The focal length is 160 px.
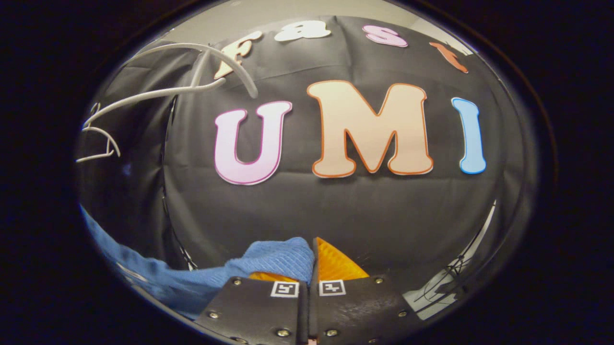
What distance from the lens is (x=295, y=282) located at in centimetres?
7.3

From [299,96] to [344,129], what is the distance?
184 mm

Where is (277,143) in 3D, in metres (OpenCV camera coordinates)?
(-0.091, -0.109, 0.427)

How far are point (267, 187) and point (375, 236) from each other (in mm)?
355

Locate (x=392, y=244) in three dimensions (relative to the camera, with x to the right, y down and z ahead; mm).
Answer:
(254, 235, 374)

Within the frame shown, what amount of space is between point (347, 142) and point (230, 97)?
1.597ft

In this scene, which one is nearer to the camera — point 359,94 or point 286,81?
point 359,94

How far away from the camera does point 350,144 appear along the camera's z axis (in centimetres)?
38.5

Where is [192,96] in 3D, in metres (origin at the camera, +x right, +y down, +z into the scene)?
(-0.576, -0.454, 0.488)

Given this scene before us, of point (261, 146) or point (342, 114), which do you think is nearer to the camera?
point (342, 114)

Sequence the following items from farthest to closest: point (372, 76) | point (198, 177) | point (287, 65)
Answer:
point (198, 177) → point (287, 65) → point (372, 76)

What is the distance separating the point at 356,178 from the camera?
39.5 centimetres

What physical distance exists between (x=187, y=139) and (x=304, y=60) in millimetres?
579

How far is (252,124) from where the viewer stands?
446 mm

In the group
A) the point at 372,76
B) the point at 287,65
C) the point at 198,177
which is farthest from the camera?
the point at 198,177

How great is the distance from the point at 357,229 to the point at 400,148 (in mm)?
280

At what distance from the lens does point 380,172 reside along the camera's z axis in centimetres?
38.2

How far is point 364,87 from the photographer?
343mm

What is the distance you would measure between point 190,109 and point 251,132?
0.426m

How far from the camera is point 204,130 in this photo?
0.481m

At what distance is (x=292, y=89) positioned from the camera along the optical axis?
1.329 ft

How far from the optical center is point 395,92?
0.320 m

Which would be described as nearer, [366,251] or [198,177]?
[366,251]
